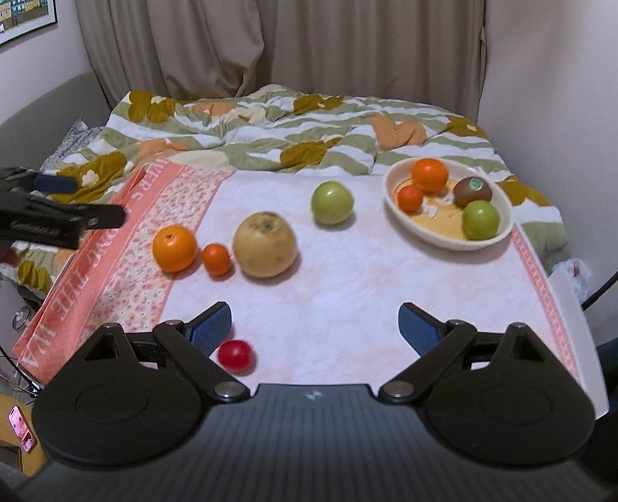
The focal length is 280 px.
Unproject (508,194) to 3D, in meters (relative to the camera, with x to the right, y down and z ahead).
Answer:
(0.468, -0.104, 0.567)

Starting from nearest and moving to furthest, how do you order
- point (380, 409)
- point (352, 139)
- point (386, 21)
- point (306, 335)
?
point (380, 409) → point (306, 335) → point (352, 139) → point (386, 21)

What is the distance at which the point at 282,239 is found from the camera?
0.975ft

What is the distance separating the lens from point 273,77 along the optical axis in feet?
4.362

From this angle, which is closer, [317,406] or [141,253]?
[317,406]

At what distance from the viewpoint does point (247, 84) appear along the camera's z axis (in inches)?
50.66

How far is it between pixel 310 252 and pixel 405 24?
4.450 ft

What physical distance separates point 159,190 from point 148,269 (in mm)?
191

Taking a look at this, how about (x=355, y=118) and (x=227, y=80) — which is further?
(x=227, y=80)

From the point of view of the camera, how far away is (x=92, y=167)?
2.696 ft

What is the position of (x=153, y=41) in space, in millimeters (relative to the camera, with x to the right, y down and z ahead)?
(-845, -1040, 1089)

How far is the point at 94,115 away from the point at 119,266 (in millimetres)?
1493

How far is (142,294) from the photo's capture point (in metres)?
0.305

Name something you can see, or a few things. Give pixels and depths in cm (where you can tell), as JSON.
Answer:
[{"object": "yellow pear", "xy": [265, 244], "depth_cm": 28.9}, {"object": "small mandarin", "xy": [217, 260], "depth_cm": 30.8}, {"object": "small red fruit", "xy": [236, 355], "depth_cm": 23.3}, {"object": "cream bowl", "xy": [506, 228], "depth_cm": 32.0}, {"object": "phone", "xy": [22, 427]}, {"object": "green apple", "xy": [332, 203], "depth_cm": 35.3}]

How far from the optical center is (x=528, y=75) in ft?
2.405

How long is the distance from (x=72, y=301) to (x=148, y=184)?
0.269 metres

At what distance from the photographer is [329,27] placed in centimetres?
113.5

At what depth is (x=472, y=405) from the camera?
46 millimetres
